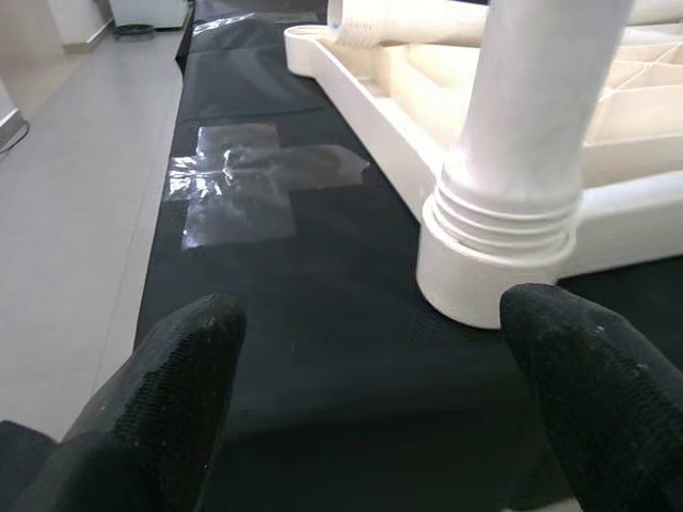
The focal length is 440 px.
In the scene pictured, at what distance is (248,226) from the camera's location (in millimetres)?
247

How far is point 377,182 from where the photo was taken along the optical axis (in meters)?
0.288

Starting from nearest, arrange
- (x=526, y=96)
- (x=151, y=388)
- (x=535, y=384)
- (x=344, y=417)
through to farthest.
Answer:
1. (x=151, y=388)
2. (x=535, y=384)
3. (x=526, y=96)
4. (x=344, y=417)

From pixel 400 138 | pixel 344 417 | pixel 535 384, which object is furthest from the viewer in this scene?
pixel 400 138

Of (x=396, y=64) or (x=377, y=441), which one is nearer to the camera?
(x=377, y=441)

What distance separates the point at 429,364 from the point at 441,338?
13 mm

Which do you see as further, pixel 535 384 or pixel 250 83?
pixel 250 83

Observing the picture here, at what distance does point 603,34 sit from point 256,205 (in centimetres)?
19.5

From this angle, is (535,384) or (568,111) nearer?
(535,384)

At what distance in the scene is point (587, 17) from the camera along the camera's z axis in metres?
0.119

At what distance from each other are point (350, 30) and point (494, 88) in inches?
11.58

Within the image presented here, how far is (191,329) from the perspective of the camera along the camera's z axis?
0.255 ft

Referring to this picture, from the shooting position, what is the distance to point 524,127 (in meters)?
0.141

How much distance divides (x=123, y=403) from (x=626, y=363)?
0.245 feet

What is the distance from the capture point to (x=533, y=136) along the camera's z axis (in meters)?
0.142

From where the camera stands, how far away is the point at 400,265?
8.83 inches

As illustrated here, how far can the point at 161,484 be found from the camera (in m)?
0.061

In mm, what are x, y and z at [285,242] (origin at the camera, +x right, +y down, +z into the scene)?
(-33, -9, 237)

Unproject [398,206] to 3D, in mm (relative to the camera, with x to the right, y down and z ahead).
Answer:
(33, -32, 268)

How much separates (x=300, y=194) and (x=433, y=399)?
0.500ft

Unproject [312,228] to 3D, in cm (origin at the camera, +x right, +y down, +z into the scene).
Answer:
(-1.9, -1.7, 24.7)

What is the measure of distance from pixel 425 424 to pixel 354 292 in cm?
6.6

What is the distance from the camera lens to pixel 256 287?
210 mm
